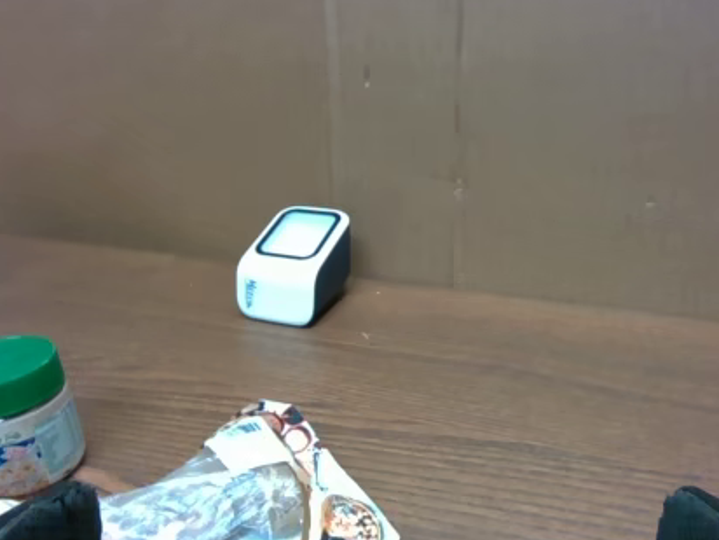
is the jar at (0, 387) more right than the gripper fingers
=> Nope.
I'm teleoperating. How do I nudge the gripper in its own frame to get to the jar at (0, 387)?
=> 22.9 centimeters left, 10.7 centimeters down, 20.3 centimeters forward.
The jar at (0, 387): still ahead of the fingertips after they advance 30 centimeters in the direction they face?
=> Nope.
